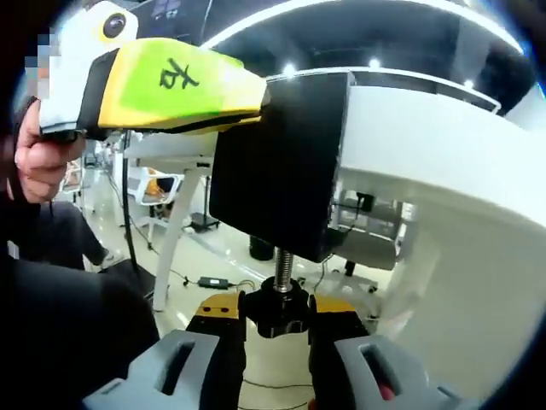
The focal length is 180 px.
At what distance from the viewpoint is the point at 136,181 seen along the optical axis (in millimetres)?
1074

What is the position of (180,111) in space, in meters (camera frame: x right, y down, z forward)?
(-0.026, -0.024, 0.036)

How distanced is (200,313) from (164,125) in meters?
0.082

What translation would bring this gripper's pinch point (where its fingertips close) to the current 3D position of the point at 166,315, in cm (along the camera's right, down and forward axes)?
(-57.1, 48.6, 50.2)

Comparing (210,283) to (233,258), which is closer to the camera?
(210,283)

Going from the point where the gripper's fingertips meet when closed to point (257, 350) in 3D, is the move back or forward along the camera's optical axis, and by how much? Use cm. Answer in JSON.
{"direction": "forward", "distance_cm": 45.5}

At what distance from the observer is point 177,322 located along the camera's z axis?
0.615 metres

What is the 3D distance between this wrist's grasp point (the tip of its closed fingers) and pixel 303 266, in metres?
1.401

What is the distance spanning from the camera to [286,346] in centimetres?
62.8

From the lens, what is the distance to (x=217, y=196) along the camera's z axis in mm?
68

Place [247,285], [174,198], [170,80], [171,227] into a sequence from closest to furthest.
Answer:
[170,80] → [171,227] → [247,285] → [174,198]

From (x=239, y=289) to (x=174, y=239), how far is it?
1.881 ft

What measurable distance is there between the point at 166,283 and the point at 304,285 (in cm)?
86.7

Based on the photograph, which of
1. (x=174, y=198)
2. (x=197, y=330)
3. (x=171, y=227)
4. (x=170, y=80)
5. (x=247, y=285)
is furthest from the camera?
(x=174, y=198)

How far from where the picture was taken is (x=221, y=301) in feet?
0.279

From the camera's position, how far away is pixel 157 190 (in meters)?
1.216

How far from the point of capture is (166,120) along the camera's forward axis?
37 millimetres

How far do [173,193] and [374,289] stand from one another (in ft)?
5.637

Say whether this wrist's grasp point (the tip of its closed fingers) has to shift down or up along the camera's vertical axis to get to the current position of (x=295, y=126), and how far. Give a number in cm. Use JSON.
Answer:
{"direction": "up", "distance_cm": 7.7}

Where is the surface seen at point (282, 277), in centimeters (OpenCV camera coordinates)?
(0.1, 3.5, 8.3)

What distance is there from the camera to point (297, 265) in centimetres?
144.0

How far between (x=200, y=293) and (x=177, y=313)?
0.226 metres

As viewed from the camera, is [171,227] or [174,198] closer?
[171,227]

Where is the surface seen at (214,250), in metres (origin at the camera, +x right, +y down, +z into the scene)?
(-0.574, 0.393, 1.458)

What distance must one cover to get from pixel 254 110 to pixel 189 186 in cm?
63.6

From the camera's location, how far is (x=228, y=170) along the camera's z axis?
6.3cm

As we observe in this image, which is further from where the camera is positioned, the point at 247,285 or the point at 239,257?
the point at 239,257
